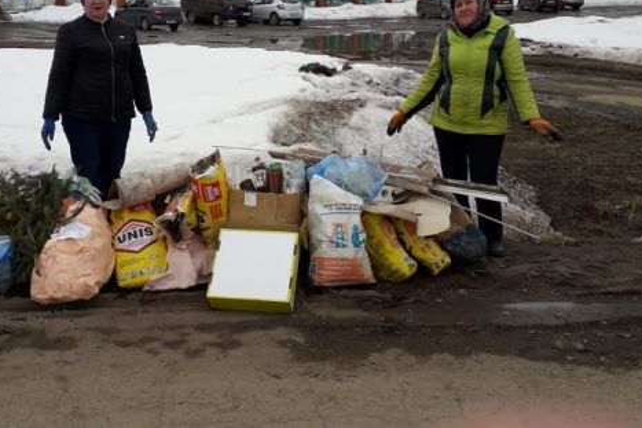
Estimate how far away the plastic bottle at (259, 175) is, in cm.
485.9
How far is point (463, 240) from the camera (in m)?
4.691
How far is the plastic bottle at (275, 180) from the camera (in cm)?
484.4
